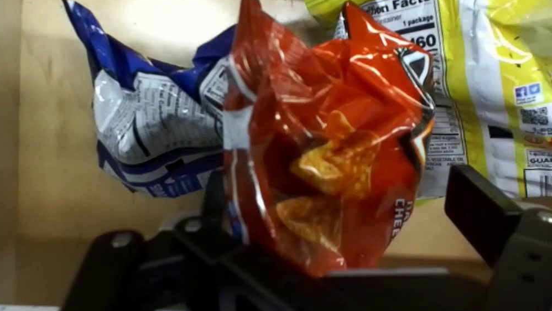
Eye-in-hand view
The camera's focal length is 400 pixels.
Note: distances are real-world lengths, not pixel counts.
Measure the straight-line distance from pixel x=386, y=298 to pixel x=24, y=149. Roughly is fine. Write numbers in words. Twenty-four centimetres.
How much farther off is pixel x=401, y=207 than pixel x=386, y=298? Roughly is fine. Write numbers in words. Six centimetres.
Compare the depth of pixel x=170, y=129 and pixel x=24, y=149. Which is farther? Pixel x=24, y=149.
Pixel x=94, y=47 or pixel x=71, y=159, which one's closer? Pixel x=94, y=47.
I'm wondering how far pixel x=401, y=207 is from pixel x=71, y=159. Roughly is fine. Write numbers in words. Twenty-one centimetres.
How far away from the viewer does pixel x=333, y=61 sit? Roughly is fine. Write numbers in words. Fourteen centimetres.
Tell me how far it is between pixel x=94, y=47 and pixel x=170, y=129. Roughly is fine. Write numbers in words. Five centimetres.
